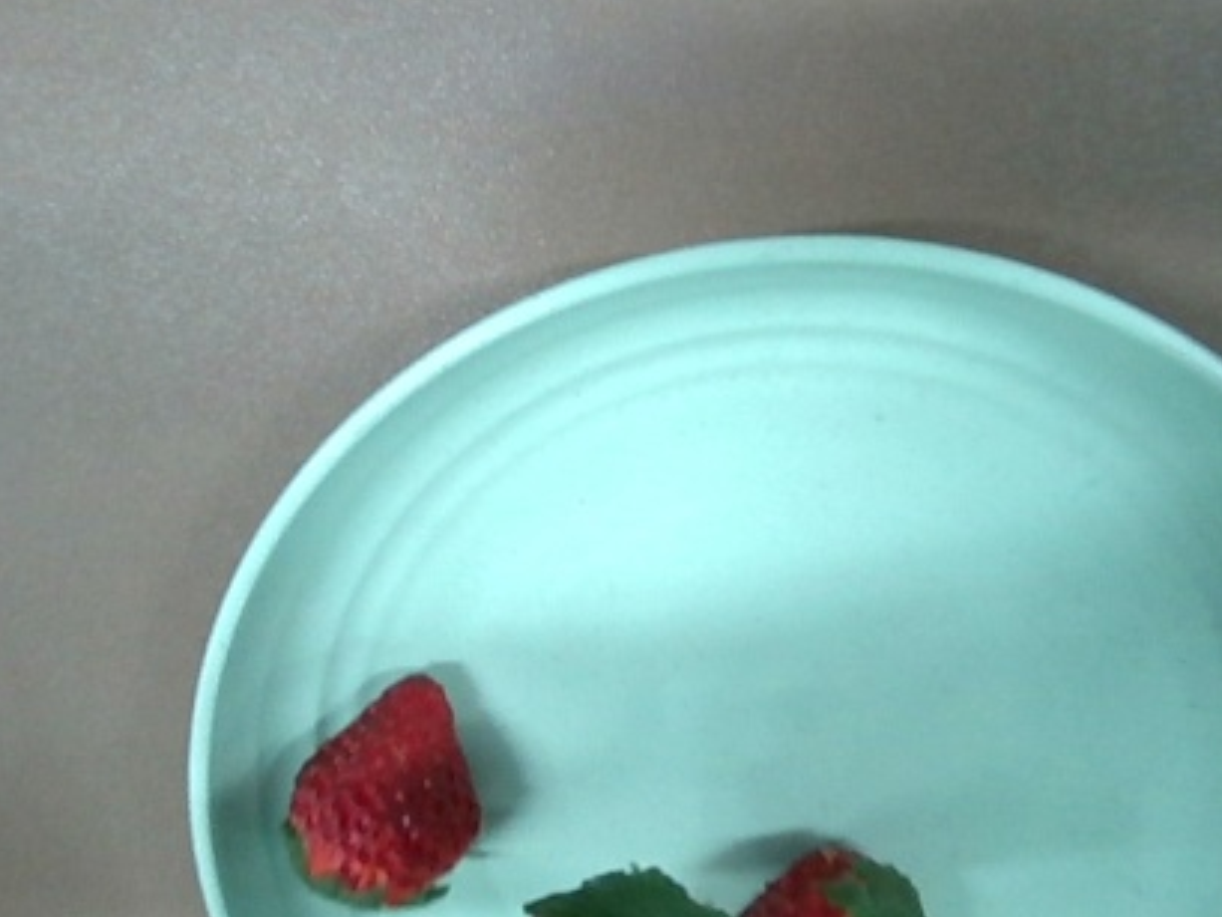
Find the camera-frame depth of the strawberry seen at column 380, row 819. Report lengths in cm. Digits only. 18.2
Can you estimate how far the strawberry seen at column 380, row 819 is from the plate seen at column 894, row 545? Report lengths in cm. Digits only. 9.3
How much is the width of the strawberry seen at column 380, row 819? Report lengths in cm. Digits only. 3.0
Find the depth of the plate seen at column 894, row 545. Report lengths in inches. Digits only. 7.3
